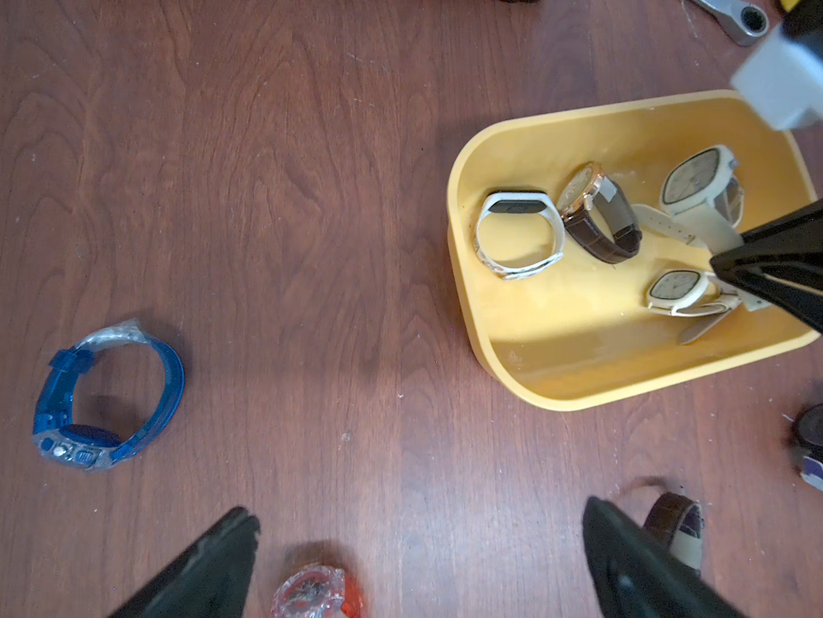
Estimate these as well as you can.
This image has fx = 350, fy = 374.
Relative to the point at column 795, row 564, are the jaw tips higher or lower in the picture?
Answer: In the picture, the jaw tips appear higher than the point at column 795, row 564.
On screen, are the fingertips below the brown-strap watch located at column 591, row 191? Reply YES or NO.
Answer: YES.
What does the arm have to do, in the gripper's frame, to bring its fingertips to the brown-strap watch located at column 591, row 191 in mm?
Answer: The brown-strap watch located at column 591, row 191 is 121 millimetres right, 49 millimetres up and 200 millimetres forward.
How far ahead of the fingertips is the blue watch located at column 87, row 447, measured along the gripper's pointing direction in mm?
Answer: Approximately 75 millimetres.
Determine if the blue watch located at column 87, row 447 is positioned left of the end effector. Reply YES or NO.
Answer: YES.
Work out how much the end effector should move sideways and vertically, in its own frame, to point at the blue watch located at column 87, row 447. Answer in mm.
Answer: The alignment correction needed for the blue watch located at column 87, row 447 in gripper coordinates is 185 millimetres left and 57 millimetres down.
